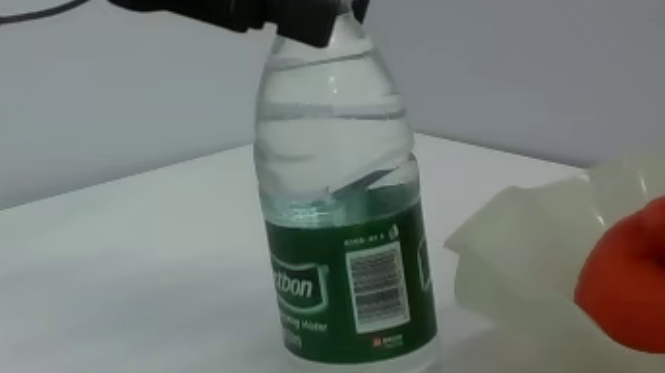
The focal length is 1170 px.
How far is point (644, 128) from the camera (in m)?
0.680
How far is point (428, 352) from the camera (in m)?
0.436
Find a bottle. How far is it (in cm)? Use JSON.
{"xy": [335, 136], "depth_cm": 41.7}
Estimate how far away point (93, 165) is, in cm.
91.4
